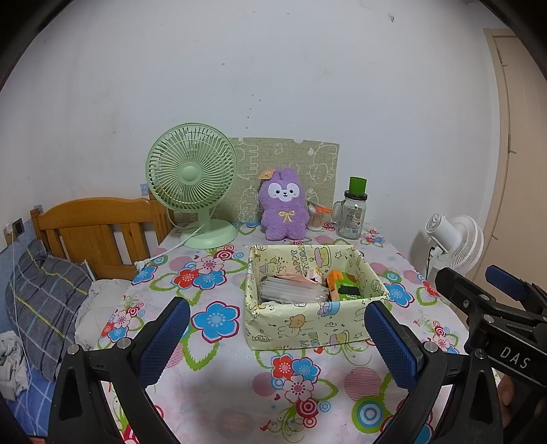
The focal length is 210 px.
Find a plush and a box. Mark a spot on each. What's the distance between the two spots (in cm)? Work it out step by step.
Plush: at (283, 208), depth ≈ 57.9 cm
Box: at (308, 324), depth ≈ 24.4 cm
Difference in the image plane ≈ 19.1 cm
Depth difference = 57.9 - 24.4 = 33.5 cm
Straight-line distance = √(difference in the image plane² + depth difference²) = √(19.1² + 33.5²) = 38.6 cm
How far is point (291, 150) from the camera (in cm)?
62.3
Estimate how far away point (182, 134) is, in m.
0.38
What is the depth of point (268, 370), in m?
0.25
